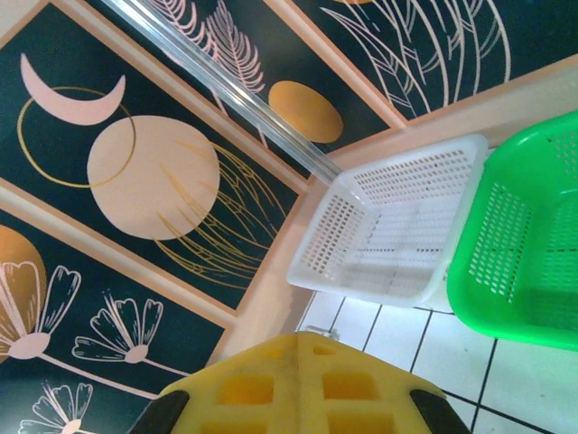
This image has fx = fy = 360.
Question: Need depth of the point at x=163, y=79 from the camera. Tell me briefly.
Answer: The camera is 727 mm from the point at x=163, y=79.

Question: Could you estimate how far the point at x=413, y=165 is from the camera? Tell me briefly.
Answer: It's about 600 mm away.

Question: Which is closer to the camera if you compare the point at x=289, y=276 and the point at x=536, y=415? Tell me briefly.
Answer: The point at x=536, y=415 is closest.

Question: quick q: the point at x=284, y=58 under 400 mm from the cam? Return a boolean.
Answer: False

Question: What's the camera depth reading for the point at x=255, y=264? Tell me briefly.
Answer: About 800 mm from the camera.

